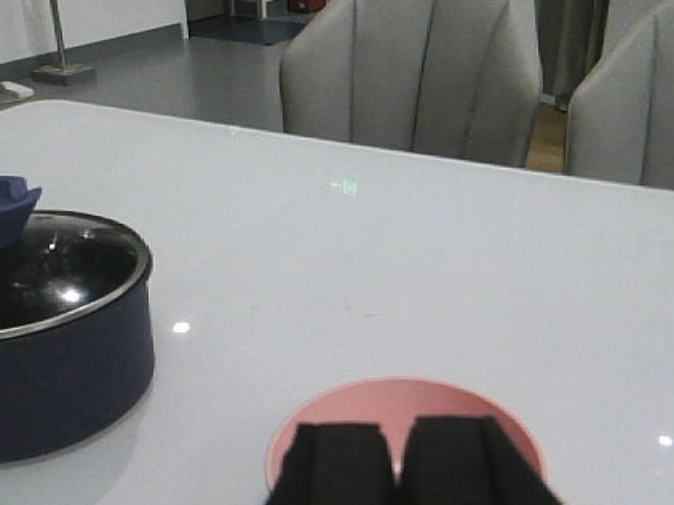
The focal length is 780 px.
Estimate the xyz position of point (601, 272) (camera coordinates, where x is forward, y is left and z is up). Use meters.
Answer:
(0.671, -0.231, -0.017)

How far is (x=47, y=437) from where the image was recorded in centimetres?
46.0

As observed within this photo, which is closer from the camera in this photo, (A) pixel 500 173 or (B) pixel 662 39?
(A) pixel 500 173

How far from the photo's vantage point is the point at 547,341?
574 mm

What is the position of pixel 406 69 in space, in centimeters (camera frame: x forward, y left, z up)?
(136.8, -12.2, 31.9)

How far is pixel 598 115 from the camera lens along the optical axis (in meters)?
1.148

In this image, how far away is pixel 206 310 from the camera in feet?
2.034

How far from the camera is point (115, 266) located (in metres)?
0.500

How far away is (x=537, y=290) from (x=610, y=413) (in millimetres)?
167

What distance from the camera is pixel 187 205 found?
81.8 cm

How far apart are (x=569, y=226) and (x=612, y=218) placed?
5.1cm

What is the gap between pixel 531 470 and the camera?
0.314 feet

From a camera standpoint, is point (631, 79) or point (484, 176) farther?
point (631, 79)

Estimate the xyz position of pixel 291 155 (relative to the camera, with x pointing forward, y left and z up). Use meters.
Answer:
(0.950, 0.054, 0.116)

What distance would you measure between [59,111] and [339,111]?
473 millimetres

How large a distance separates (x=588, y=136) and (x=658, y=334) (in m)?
0.634

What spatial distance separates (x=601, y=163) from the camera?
1.168 m

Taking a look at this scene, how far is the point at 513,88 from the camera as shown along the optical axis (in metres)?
1.217

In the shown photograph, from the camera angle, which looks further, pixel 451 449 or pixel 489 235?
pixel 489 235

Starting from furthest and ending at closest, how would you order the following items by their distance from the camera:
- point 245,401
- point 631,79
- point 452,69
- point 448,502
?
1. point 452,69
2. point 631,79
3. point 245,401
4. point 448,502

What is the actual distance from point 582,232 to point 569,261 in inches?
2.69

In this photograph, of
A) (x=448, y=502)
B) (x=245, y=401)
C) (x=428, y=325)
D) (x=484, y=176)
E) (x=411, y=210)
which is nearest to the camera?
(x=448, y=502)

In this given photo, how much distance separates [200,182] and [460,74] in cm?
61.1
